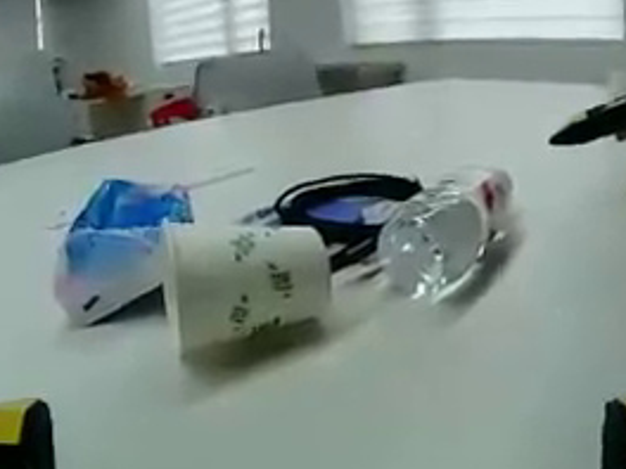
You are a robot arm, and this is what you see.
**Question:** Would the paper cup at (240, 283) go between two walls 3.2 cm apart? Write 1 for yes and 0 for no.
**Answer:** 0

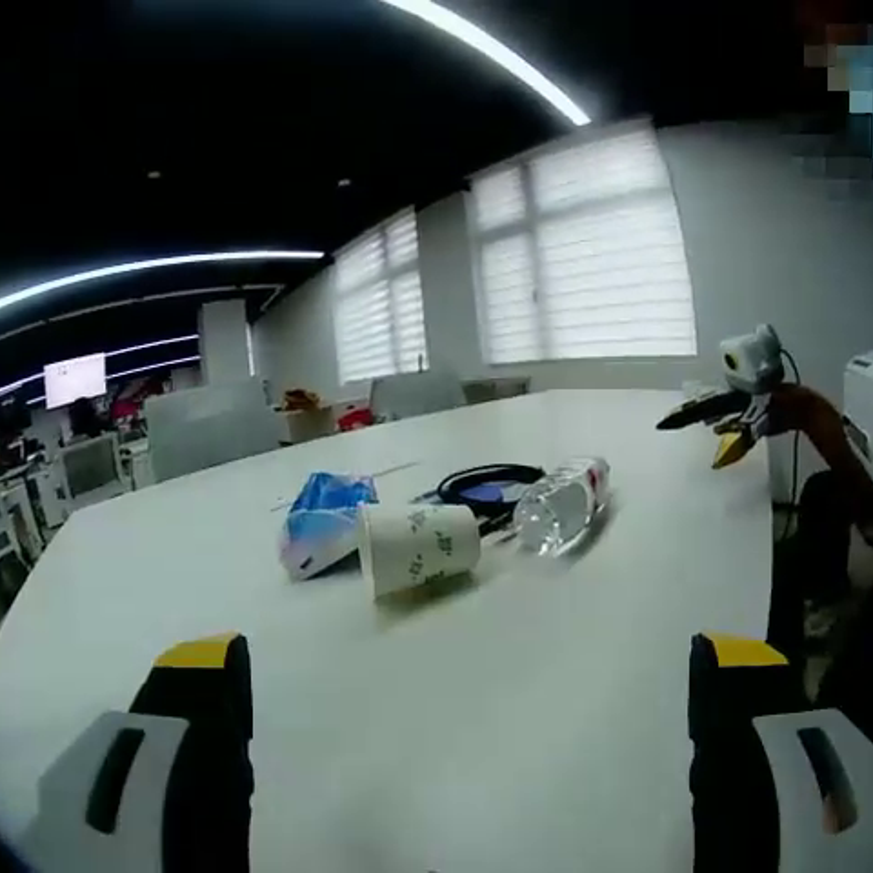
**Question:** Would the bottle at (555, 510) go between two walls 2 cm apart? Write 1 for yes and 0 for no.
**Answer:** 0

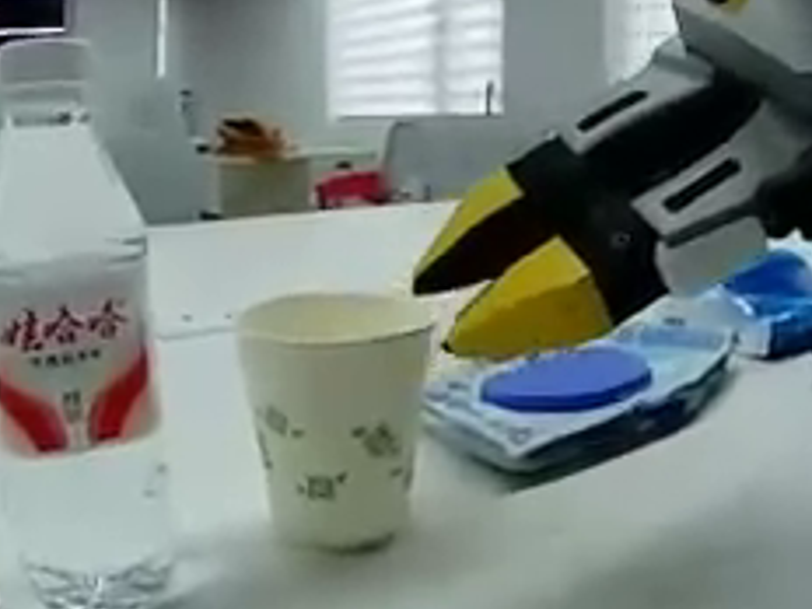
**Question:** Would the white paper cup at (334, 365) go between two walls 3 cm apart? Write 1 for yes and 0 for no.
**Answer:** 0

